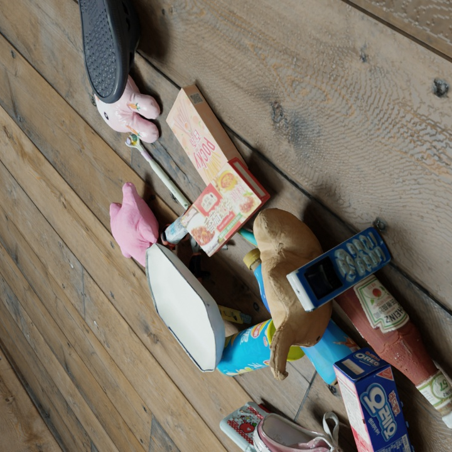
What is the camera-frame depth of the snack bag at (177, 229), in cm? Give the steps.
Edges: (184, 212), (169, 244)
Real span across the line of sight ≈ 6.1 cm
Apparent span = √((184 - 169)² + (244 - 212)²) = 35 px
Focal length ≈ 580 px
Distance from the camera = focal length × real span / apparent span = 580 × 6.1 / 35 = 101.1 cm
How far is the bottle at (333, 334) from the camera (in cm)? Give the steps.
Edges: (243, 258), (343, 358)
Real span across the line of sight ≈ 19.8 cm
Apparent span = √((343 - 243)² + (358 - 258)²) = 141 px
Distance from the camera = focal length × real span / apparent span = 580 × 19.8 / 141 = 81.4 cm
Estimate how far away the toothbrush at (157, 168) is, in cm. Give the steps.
Edges: (128, 136), (190, 205)
Real span across the line of sight ≈ 16.6 cm
Apparent span = √((190 - 128)² + (205 - 136)²) = 93 px
Distance from the camera = focal length × real span / apparent span = 580 × 16.6 / 93 = 103.5 cm
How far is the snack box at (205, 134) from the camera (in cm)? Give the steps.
Edges: (192, 84), (244, 165)
Real span across the line of sight ≈ 14.6 cm
Apparent span = √((244 - 192)² + (165 - 84)²) = 96 px
Distance from the camera = focal length × real span / apparent span = 580 × 14.6 / 96 = 88.2 cm
